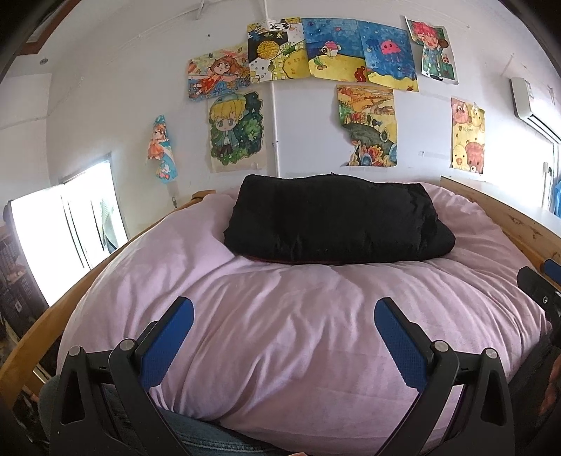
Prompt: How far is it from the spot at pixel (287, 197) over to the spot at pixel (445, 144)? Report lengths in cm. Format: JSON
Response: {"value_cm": 86.2}

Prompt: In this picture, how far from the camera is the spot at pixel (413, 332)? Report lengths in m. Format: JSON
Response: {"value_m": 0.073}

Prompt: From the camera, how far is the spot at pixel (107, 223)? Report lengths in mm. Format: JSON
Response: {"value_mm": 1090}

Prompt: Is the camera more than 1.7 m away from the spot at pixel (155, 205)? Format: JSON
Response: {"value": false}

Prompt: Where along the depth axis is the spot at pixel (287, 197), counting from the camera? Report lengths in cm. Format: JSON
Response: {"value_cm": 42.6}

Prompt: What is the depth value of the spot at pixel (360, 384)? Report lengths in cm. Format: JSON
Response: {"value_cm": 14.4}

